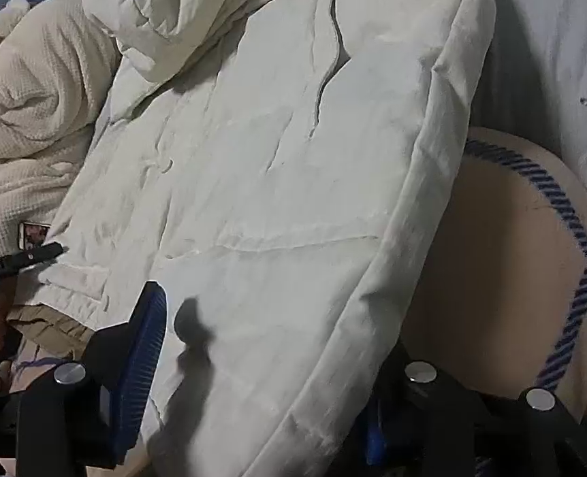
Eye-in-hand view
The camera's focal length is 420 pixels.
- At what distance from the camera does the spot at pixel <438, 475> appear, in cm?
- It's about 5.6 cm away.
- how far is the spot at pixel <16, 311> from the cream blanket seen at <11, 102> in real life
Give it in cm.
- Looks like 68.9 cm.
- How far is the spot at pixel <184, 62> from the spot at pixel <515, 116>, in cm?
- The distance is about 33.4 cm.
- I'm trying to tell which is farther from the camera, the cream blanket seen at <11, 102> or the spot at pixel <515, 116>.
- The farther one is the cream blanket seen at <11, 102>.
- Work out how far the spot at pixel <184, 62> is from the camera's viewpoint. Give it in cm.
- Approximately 39.0 cm.
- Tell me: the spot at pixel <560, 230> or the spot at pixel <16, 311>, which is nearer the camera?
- the spot at pixel <560, 230>
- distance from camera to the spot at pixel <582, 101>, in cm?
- I'd estimate 13.5 cm.
